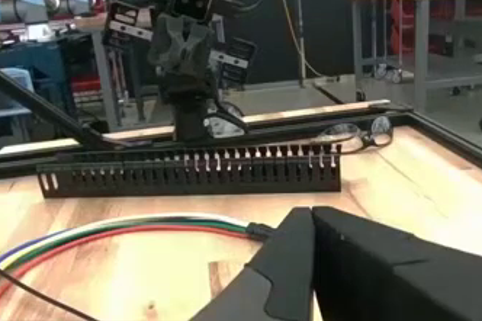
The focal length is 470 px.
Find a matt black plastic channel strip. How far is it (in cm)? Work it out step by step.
Pixel: (278, 169)
Edges: (38, 174), (340, 167)
Size in pixels = √((340 − 38)² + (174 − 167)²) = 302 px
Actual size ≈ 40.6 cm
Depth = focal length × actual size ÷ size in pixels = 470 × 40.6 ÷ 302 = 63.2 cm
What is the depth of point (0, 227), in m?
0.559
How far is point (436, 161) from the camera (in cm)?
64.1
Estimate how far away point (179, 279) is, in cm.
42.6
